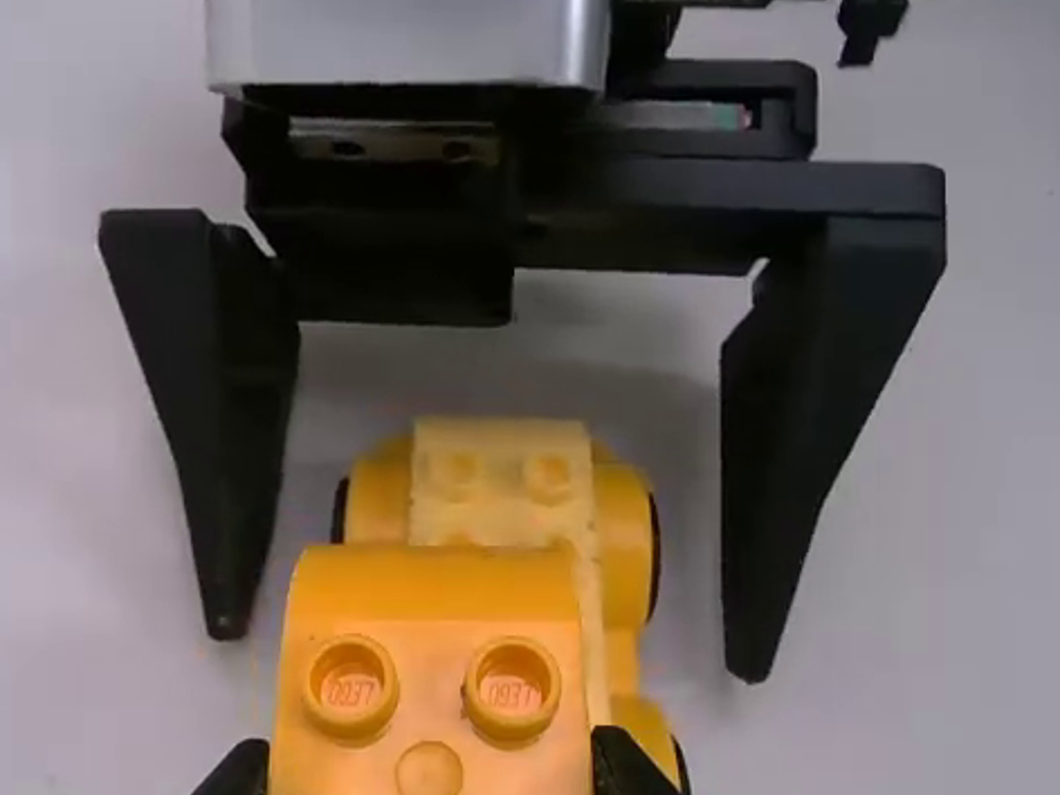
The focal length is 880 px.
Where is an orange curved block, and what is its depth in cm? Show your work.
Position in the image: (430, 760)
Edges: (270, 770), (591, 770)
Size in the image = 591 - 270 = 321 px
Physical size ~ 3.1 cm
Depth = focal length * physical size / size in the image = 880 * 3.1 / 321 = 8.5 cm
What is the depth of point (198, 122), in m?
0.274
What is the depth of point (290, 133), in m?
0.150
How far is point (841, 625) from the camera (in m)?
0.183
